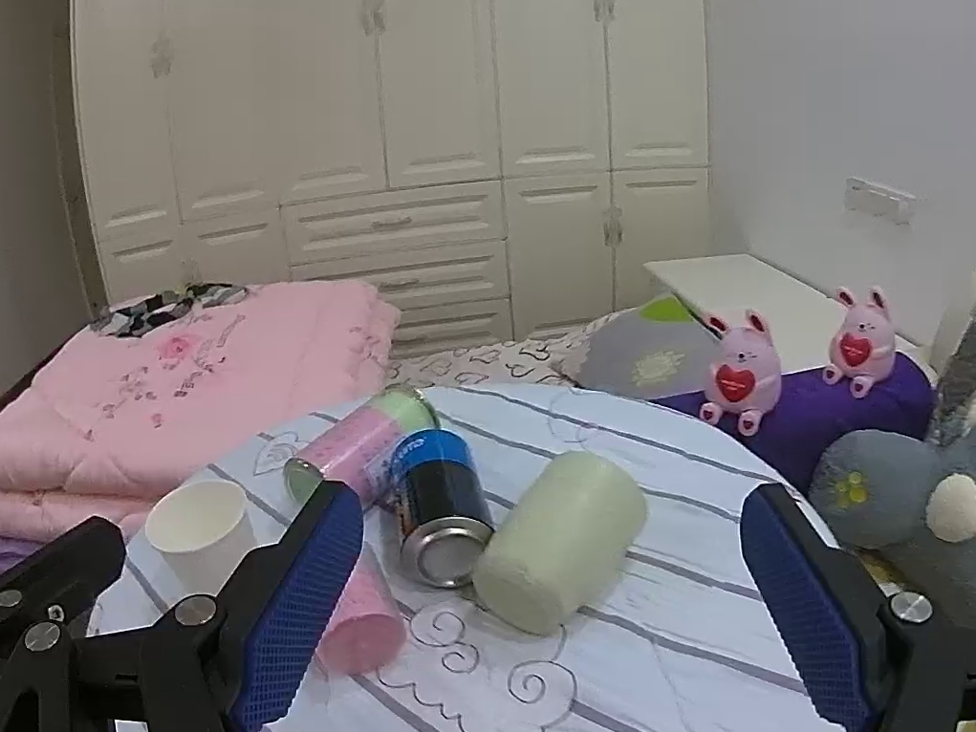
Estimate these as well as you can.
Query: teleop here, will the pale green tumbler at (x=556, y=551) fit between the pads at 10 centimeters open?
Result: Yes
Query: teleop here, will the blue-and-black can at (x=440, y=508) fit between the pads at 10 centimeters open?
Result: Yes
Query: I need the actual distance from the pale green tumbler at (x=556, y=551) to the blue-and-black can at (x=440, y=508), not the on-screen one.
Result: 8 centimeters
